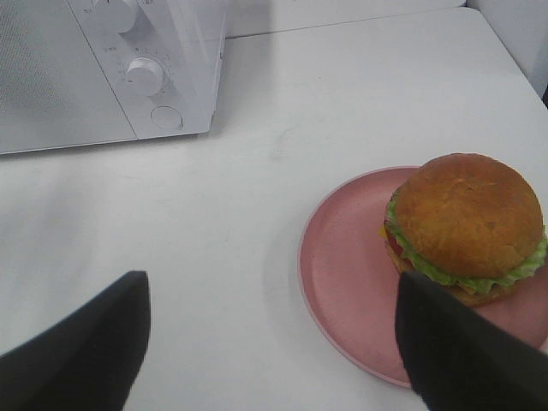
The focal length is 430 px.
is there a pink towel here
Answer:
no
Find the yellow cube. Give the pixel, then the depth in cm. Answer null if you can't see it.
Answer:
null
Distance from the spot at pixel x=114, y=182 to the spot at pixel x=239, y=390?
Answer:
roughly 29.4 centimetres
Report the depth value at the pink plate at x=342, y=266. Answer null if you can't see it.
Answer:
roughly 39.3 centimetres
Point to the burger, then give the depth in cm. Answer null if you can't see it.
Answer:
x=466, y=223, 30.2 centimetres
